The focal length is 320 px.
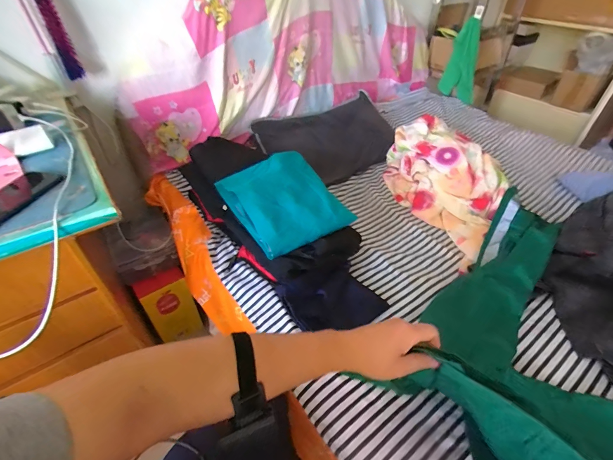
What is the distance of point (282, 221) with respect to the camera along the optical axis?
702 millimetres

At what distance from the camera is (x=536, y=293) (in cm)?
79.6

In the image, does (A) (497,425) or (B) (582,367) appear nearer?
(A) (497,425)

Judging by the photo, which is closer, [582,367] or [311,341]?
[311,341]

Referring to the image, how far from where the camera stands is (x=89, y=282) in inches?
24.29

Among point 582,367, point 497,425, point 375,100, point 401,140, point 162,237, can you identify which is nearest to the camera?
point 497,425

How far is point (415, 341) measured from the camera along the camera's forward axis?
0.41 m

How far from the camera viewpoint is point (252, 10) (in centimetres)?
103.9

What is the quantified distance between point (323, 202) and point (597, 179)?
93.1 cm

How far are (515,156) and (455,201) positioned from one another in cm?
50.5

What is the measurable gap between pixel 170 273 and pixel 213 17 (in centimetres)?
80.3

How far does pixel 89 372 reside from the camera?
286mm

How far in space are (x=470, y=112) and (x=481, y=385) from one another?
1569 millimetres

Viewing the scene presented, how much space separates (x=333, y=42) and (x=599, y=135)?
6.005 ft

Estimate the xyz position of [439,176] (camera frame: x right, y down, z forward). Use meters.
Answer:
(0.444, -0.180, 1.054)

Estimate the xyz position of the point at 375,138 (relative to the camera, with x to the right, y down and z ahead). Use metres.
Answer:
(0.272, -0.361, 1.251)

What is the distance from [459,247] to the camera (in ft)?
3.08

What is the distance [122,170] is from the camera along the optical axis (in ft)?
3.21

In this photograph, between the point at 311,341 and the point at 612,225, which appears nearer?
the point at 311,341

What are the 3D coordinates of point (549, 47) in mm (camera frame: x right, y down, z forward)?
(1611, -1210, 2092)

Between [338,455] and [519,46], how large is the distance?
2.77 metres

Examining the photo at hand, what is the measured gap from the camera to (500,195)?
998mm

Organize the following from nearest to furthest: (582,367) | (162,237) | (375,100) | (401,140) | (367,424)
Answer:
(367,424)
(582,367)
(162,237)
(401,140)
(375,100)
